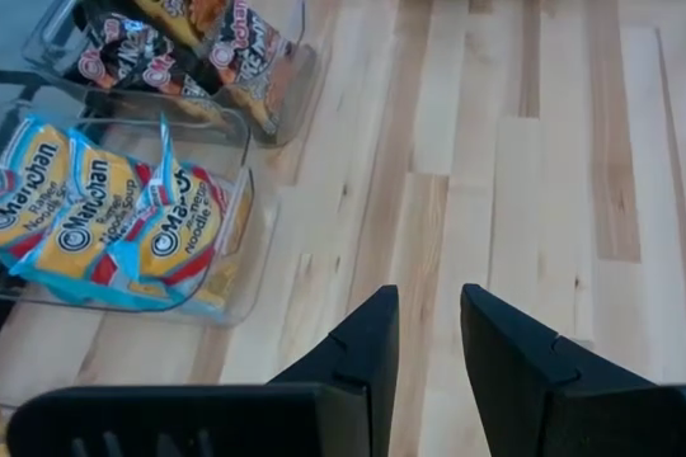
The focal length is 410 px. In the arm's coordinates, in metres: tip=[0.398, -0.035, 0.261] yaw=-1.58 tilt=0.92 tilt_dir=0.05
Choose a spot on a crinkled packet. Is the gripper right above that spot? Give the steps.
Crinkled packet: pixel (23, 191)
Spot straight below the gripper: (428, 431)
Gap right in the picture ≈ -0.345 m
Gap up in the picture ≈ 0.181 m
Picture right, in the arm's axes = (cos(yaw), sin(yaw)) = (cos(-1.58), sin(-1.58)) = (-0.009, -1.000)
Picture up, in the arm's axes = (-sin(yaw), cos(yaw)) = (1.000, -0.009)
Move = gap right * picture right + gap up * picture up = -0.345 * (-0.009, -1.000) + 0.181 * (1.000, -0.009) = (0.184, 0.343) m
Goal = tip + move = (0.398, -0.035) + (0.184, 0.343) = (0.582, 0.308) m
Distance to move = sqrt(0.184^2 + 0.343^2) = 0.389 m
Lined up (within 0.02 m)? 0.389 >= 0.02, so no
